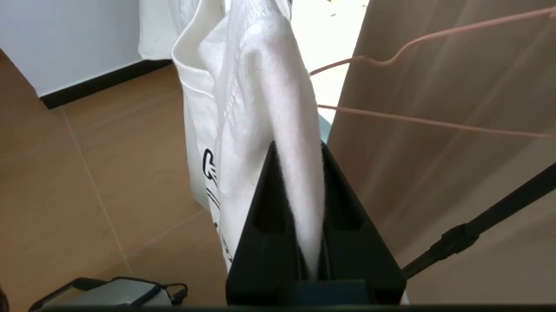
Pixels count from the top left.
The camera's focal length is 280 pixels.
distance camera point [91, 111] approximately 157.1 cm
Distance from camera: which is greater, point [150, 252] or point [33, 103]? point [33, 103]
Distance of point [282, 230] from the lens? approximately 9.0 cm
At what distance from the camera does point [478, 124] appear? approximately 54.0 cm
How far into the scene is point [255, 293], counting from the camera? approximately 7.1 cm
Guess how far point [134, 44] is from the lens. approximately 159.1 cm
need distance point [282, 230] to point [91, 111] approximately 183.0 cm
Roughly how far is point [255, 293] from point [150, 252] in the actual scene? approximately 123.3 cm
